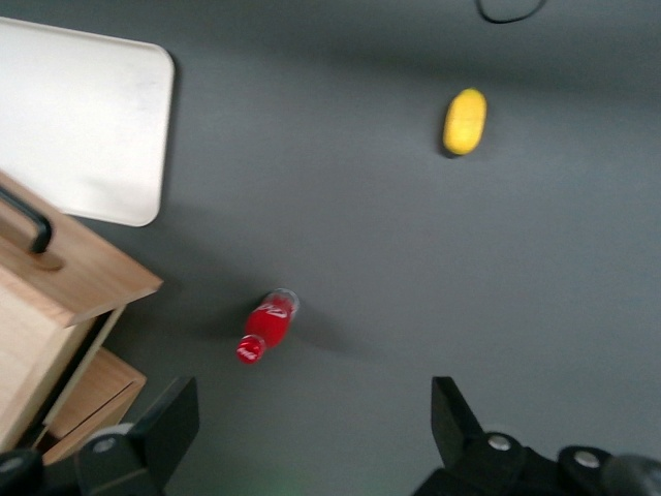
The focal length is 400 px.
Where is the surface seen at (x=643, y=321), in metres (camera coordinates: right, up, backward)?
(0.479, -0.114, -0.611)

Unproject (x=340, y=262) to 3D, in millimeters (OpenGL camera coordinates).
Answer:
(8, -22, -616)

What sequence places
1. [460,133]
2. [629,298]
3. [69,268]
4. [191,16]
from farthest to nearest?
1. [629,298]
2. [191,16]
3. [460,133]
4. [69,268]

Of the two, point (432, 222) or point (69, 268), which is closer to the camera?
point (69, 268)

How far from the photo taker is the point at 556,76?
22.08 inches

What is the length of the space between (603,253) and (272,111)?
54.2 cm

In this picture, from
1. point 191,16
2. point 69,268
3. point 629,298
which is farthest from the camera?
point 629,298

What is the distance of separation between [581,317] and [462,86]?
39.8 cm

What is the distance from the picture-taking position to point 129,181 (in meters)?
0.61

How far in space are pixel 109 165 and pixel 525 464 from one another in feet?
2.20

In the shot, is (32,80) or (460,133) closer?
(460,133)

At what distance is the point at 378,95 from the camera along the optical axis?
575mm

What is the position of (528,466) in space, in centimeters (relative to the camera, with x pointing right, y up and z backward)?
(4.6, -5.2, -9.4)

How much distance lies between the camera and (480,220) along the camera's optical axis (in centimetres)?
59.7

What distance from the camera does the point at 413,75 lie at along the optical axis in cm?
56.9

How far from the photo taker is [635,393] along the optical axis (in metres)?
0.63

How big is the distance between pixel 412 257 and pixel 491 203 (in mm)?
142

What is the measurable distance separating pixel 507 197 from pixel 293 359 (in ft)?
1.36

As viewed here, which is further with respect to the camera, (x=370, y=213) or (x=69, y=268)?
(x=370, y=213)

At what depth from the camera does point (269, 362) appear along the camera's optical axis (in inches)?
25.50

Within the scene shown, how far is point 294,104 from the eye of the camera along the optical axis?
582 mm

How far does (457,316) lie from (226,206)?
396mm

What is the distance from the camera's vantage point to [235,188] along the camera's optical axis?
0.60 m
